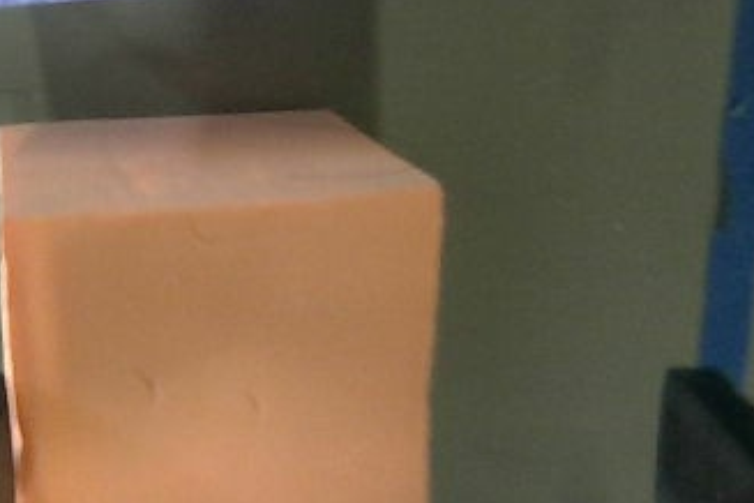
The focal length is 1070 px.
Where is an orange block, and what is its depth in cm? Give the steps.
Position in the image: (220, 278)
Edge pixels: (4, 367), (433, 347)
Apparent span = √((433 - 4)² + (367 - 347)²) = 429 px
Physical span ≈ 5.5 cm
Depth = focal length · physical span / apparent span = 1070 · 5.5 / 429 = 13.7 cm
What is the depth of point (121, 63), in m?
0.187
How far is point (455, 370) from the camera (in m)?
0.199
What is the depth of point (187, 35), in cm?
18.6
